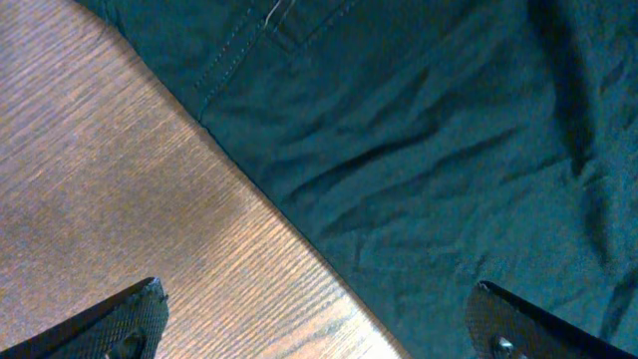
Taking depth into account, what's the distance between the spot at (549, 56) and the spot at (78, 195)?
310 mm.

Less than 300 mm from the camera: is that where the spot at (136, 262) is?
Yes.

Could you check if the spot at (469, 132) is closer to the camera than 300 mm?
Yes.

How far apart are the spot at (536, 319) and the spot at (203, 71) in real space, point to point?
185 mm.

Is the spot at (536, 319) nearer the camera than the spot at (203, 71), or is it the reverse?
The spot at (536, 319).

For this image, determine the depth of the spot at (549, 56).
225 mm.

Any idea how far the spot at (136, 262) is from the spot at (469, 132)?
214 mm.

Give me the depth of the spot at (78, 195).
170 mm.

